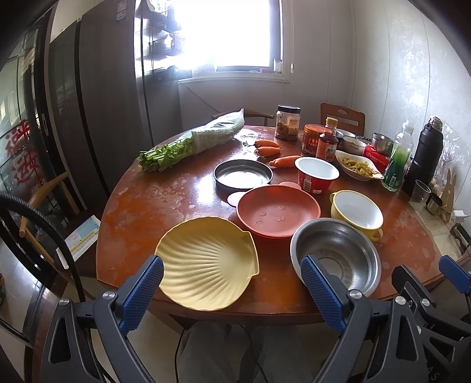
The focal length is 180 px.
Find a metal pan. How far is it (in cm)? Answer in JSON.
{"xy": [234, 176], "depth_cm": 44.1}
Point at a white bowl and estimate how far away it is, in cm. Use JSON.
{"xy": [352, 145], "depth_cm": 55.5}
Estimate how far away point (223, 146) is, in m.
0.60
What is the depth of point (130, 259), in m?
0.25
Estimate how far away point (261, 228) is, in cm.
30.2
